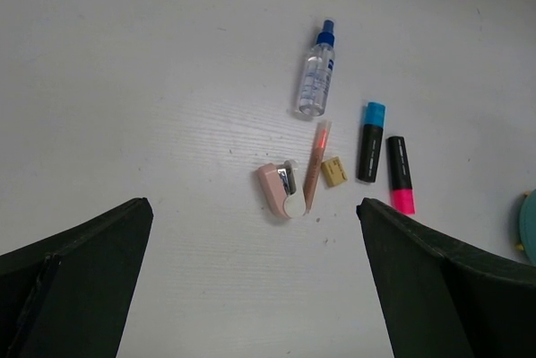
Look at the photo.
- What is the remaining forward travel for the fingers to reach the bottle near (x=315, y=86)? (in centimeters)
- 25.3 centimeters.
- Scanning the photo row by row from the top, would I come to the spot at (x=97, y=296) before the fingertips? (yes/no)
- No.
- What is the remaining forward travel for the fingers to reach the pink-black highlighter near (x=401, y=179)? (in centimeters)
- 19.1 centimeters.
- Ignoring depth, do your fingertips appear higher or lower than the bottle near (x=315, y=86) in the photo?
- Lower.
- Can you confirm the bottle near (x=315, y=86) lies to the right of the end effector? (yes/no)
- Yes.
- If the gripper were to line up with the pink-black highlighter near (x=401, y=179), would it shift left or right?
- Right.
